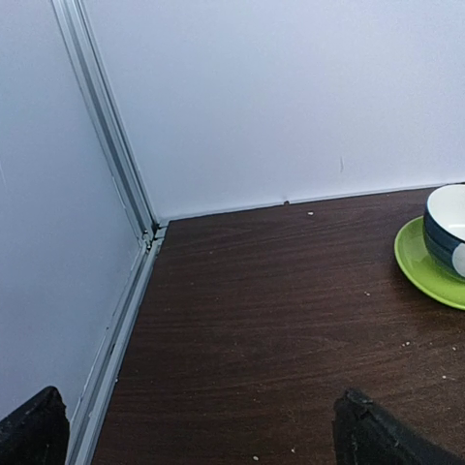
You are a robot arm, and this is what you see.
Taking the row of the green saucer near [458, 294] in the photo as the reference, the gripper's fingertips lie below it.
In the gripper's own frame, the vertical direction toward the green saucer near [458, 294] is down.
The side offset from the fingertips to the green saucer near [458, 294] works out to 24 cm right.
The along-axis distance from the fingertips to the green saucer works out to 13 cm.
